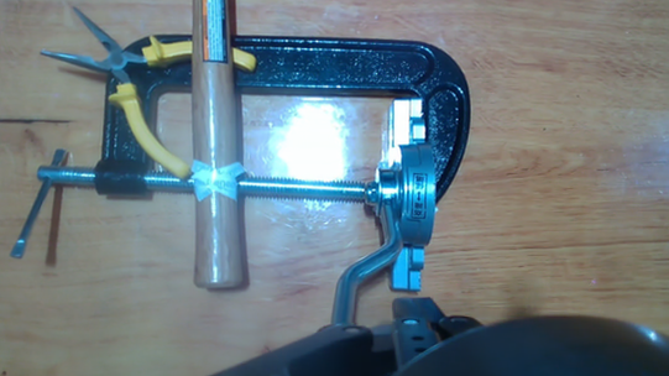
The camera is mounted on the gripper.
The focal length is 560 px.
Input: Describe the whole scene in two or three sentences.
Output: Several tools lie on a wood-grain surface, including a black C-clamp, yellow-handled pliers and a wooden handle that runs off the top edge. A round grey metal item sits near the end of the clamp's screw, and a bright light reflects off the surface in the middle. Dark parts, probably of the gripper, show along the bottom edge.
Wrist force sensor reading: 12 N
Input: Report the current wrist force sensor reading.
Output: 12 N
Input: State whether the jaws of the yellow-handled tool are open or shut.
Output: Open
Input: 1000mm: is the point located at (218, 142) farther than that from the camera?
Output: No.
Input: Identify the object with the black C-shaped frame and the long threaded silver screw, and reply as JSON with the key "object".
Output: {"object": "C-clamp"}
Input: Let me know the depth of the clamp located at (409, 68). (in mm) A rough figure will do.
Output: 460
